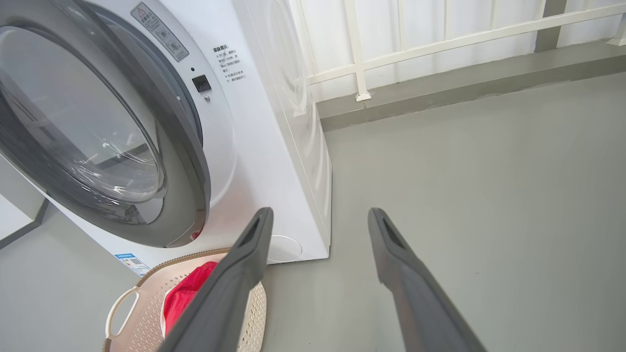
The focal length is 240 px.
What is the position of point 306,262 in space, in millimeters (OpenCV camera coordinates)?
(-11, 225, 618)

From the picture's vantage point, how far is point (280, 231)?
1.767ft

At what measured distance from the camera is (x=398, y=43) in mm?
1133

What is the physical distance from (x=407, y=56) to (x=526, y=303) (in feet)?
3.439

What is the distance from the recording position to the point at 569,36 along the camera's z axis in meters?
1.033

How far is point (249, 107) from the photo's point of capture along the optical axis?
377mm

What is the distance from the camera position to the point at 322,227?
57.9cm

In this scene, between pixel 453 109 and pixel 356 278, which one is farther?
pixel 453 109

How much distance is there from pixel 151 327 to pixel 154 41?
57.6cm

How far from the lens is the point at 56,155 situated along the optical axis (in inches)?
18.10

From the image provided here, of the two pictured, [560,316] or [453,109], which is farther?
[453,109]

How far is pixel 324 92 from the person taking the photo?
127.4cm

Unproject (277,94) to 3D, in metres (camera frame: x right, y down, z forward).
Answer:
(-0.057, -0.138, 0.411)

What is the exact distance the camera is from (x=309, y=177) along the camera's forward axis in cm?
53.2

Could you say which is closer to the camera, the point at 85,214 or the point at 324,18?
the point at 85,214

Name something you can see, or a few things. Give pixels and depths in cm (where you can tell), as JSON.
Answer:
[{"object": "white boxy washing machine", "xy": [264, 121], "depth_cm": 38.9}, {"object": "door", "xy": [184, 180]}]

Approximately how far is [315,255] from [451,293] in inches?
11.51

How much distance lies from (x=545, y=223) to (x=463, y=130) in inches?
18.67
